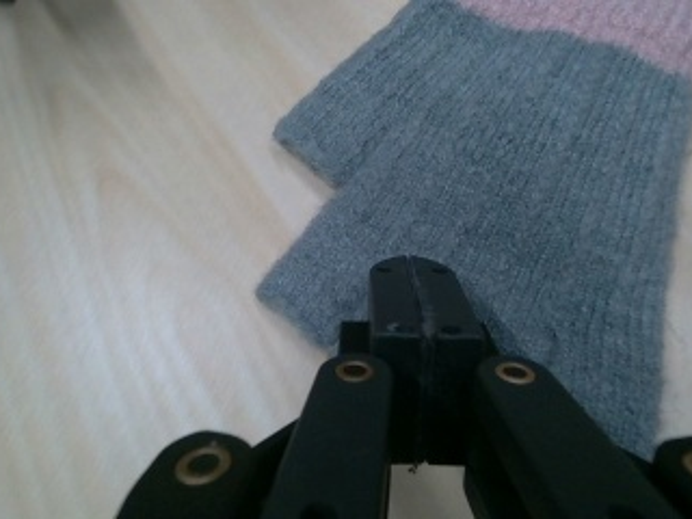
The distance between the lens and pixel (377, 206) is 11.7 cm.
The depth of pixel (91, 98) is 15.7 cm.
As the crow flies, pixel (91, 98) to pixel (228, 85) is 4.7 cm.
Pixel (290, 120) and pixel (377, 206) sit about 4.6 cm from each other.
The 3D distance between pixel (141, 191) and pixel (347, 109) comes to 6.6 cm.
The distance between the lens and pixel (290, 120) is 14.2 cm.
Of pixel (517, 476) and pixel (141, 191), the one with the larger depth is pixel (141, 191).
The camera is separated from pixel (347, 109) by 14.2 cm.
